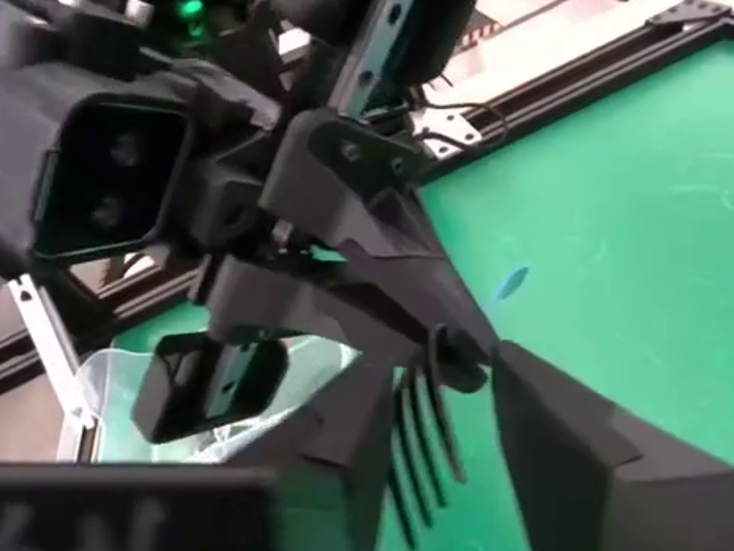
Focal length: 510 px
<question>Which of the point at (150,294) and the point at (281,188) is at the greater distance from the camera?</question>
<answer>The point at (150,294) sits farther back.</answer>
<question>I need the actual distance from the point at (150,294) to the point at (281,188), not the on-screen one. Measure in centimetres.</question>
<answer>Estimated: 44.6 cm.</answer>
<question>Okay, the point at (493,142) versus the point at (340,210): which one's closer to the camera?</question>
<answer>The point at (340,210), by the look of it.</answer>
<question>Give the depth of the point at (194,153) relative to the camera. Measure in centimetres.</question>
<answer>15.1 cm or so.</answer>
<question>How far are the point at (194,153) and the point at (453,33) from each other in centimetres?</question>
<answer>approx 8.9 cm</answer>
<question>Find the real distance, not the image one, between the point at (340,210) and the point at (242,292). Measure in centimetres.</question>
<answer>It comes to 3.9 cm.</answer>
